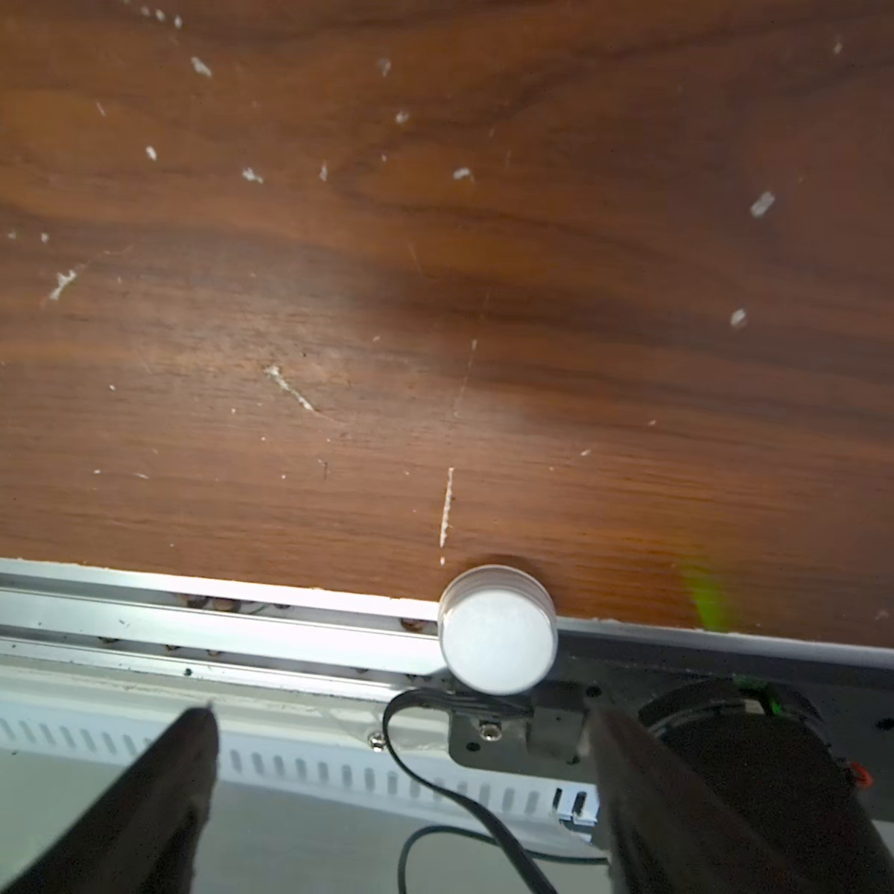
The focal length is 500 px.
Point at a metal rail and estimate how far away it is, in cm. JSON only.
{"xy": [27, 612], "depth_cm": 21.0}
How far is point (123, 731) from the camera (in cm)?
23.3
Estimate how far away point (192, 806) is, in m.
0.078
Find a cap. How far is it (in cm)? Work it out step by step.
Pixel: (498, 639)
Edge pixels: (497, 565), (497, 695)
Span in pixels = 695 - 565 = 130 px
True span: about 4.4 cm
Distance = focal length * true span / span in pixels = 500 * 4.4 / 130 = 16.9 cm
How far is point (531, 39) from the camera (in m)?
0.109
